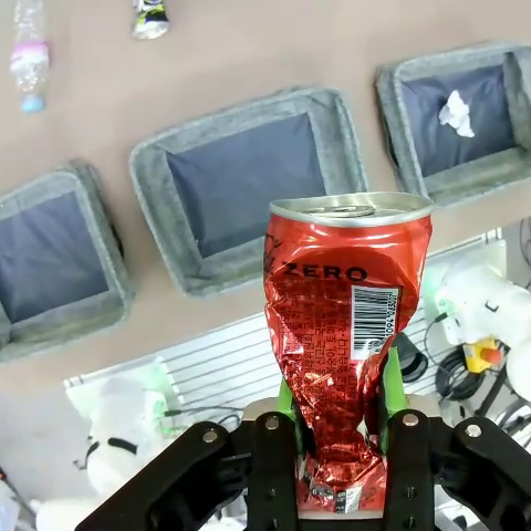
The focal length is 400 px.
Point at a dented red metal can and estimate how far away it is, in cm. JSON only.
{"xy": [342, 366], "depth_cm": 11.7}
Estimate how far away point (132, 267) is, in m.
0.555
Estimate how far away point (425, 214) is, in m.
0.115
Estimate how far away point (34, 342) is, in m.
0.494
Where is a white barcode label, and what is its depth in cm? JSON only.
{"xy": [367, 320], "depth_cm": 11.4}
